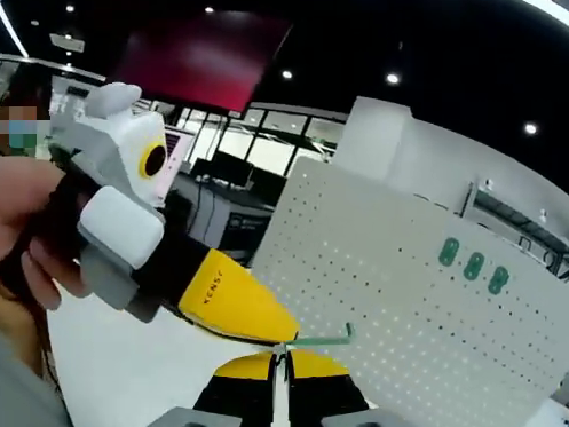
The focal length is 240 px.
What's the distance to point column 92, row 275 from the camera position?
7.7 centimetres
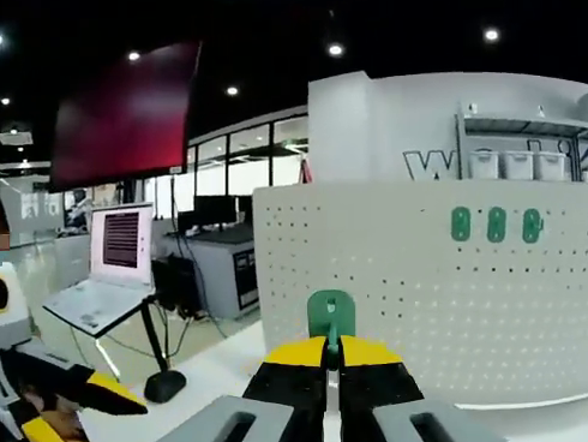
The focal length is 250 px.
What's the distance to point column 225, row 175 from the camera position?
460.0 centimetres
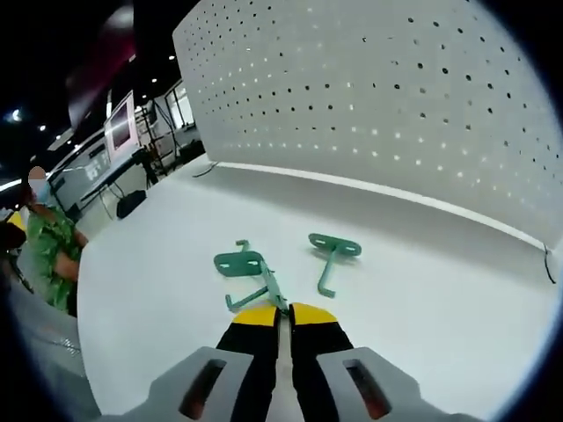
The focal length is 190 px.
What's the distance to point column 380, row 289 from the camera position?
11.6 centimetres
